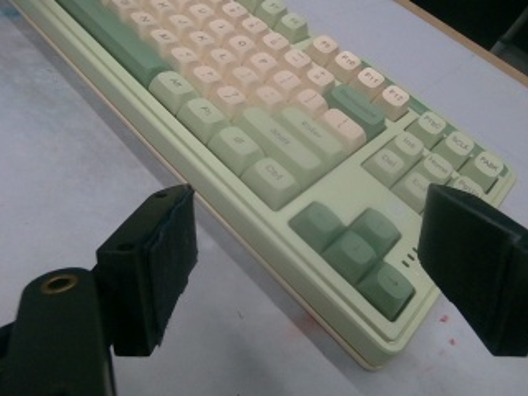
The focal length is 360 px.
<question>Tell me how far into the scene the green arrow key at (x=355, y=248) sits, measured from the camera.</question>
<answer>0.15 m</answer>
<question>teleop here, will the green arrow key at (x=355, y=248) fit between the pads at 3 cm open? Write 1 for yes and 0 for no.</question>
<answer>1</answer>
